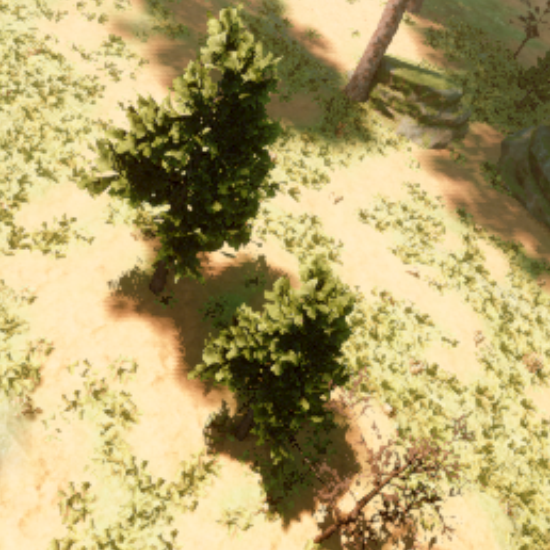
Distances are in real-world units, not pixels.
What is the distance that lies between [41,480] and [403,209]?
1610cm

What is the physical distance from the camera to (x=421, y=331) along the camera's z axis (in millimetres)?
22453

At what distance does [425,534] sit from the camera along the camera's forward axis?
17.9 metres

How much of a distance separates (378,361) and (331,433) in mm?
3266

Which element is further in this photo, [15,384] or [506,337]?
[506,337]

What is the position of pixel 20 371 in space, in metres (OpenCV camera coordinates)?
(-6.16, 2.19, 16.77)

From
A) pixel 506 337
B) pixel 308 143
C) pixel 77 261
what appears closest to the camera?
pixel 77 261

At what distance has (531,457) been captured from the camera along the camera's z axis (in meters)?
21.2

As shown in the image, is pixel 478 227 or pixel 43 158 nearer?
pixel 43 158

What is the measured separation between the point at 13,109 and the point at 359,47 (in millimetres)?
17702

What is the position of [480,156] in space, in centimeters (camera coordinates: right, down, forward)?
(889, -536, 3004)

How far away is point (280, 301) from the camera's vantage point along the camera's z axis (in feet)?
49.0

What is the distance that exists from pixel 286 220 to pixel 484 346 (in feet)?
24.2

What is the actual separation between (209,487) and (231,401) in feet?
7.51

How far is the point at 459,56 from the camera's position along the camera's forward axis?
34.3 m

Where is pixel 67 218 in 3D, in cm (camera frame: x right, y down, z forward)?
(-641, -181, 2057)

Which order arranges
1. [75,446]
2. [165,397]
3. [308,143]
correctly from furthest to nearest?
[308,143] > [165,397] > [75,446]

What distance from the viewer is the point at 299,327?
1387 centimetres

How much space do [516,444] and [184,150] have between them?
13.2 metres

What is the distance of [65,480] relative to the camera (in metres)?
15.9

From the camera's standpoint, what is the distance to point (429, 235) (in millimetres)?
25835

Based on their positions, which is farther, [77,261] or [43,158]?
[43,158]

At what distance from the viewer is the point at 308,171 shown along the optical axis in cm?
2564
